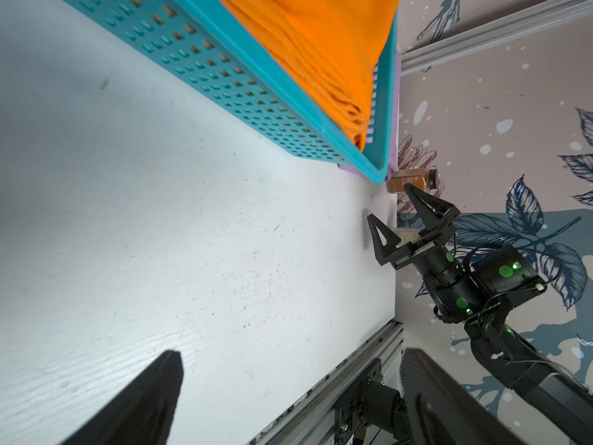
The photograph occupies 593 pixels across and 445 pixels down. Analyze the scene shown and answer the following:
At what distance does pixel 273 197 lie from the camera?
0.931 ft

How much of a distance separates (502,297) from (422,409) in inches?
14.52

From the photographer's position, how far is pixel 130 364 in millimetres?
170

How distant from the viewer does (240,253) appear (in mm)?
245

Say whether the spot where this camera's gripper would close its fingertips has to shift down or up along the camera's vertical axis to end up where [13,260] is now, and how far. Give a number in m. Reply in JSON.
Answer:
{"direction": "up", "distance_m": 0.031}

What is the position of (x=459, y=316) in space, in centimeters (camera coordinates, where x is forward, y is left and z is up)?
(38.0, -24.6, -13.2)

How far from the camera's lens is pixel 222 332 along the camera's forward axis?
9.04 inches

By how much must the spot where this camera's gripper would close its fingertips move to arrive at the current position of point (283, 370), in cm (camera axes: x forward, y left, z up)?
(20.5, 1.5, -11.7)

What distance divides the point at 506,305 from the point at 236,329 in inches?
14.51

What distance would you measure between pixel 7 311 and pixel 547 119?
892 mm

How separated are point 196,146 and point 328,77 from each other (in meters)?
0.12

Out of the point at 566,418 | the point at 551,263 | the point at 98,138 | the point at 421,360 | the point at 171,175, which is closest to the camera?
the point at 421,360

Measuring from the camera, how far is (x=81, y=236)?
0.15m

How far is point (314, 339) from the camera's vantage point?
35.6 centimetres

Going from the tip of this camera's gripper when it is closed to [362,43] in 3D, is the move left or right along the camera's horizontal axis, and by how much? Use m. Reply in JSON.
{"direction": "right", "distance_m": 0.060}

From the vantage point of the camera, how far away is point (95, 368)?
155mm

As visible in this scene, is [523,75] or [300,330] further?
[523,75]

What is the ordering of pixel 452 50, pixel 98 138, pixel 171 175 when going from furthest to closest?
1. pixel 452 50
2. pixel 171 175
3. pixel 98 138

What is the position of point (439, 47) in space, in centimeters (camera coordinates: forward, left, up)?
(69.6, -40.2, 46.3)

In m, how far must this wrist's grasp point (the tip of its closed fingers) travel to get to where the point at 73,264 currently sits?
0.14

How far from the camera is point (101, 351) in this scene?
0.16m

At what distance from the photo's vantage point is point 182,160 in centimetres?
19.7

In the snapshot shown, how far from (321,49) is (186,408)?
0.28 meters

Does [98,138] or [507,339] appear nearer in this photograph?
[98,138]

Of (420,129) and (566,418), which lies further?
(420,129)

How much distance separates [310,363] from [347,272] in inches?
5.92

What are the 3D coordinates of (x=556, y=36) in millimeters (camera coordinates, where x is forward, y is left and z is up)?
(569, -598, 402)
